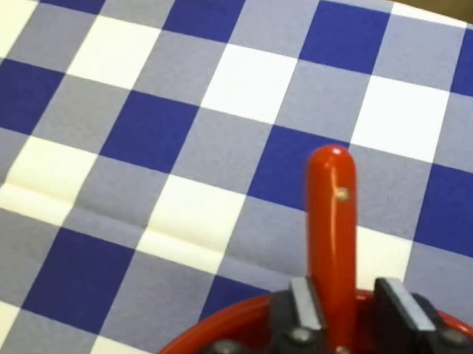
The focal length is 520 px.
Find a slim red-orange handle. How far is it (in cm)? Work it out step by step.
Position in the image: (331, 164)
Endpoints: (307, 258), (355, 258)
Size in the image = 355 - 307 = 48 px
True size: about 1.5 cm
Depth = focal length * true size / size in the image = 520 * 1.5 / 48 = 16.2 cm
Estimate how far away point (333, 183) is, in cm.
16.2
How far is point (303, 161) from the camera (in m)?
0.260
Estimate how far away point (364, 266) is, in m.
0.237
